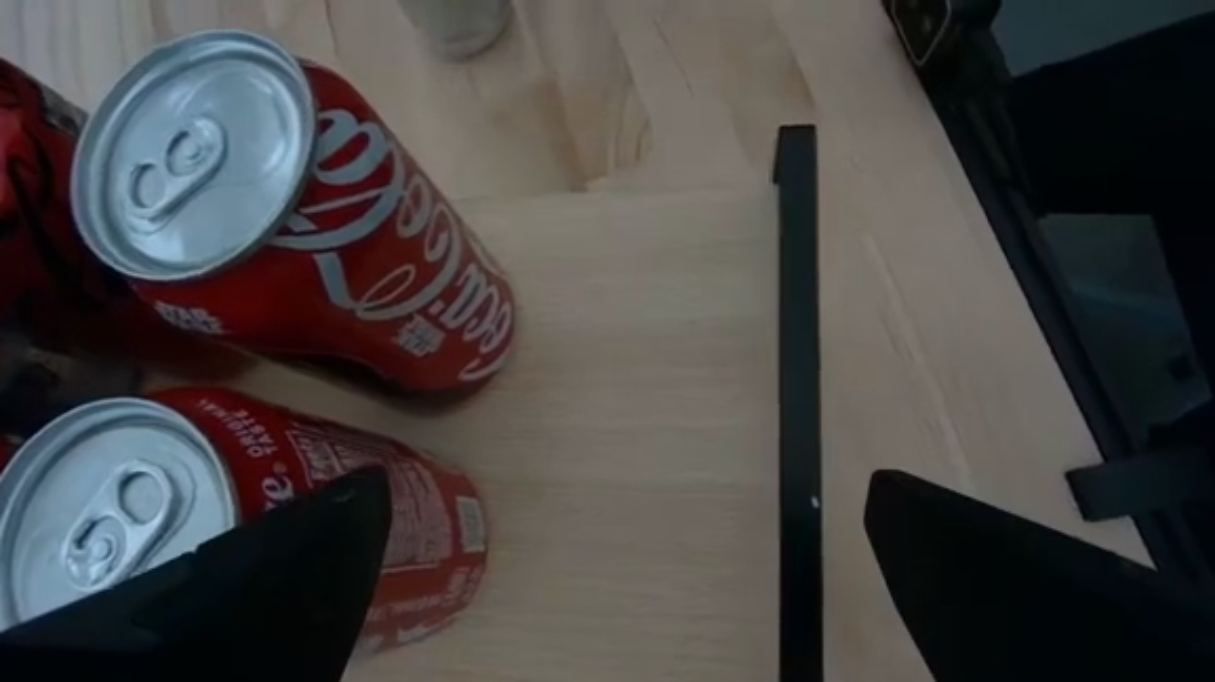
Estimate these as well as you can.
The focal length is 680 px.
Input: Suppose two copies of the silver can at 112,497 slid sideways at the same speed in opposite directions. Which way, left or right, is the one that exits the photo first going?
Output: Left
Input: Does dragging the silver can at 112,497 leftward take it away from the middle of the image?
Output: Yes
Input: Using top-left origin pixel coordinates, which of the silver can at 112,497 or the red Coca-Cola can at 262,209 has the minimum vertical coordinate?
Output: The red Coca-Cola can
